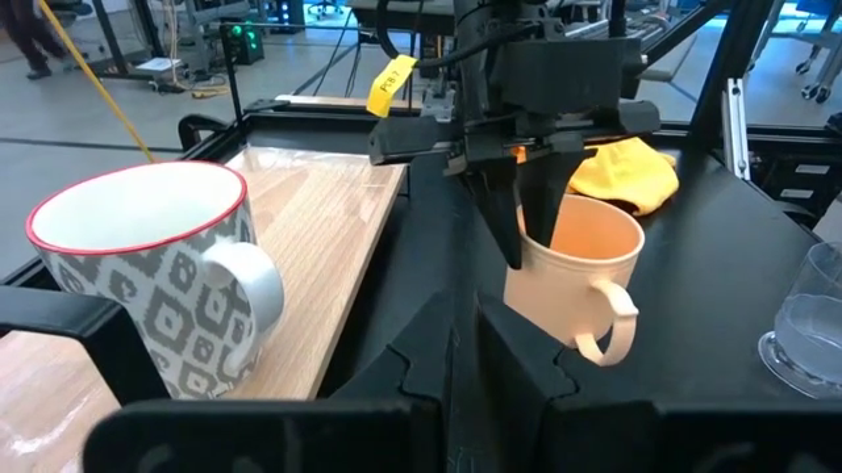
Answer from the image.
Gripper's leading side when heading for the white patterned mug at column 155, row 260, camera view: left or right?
left

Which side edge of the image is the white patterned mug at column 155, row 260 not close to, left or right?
right

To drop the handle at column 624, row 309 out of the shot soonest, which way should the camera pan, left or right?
left

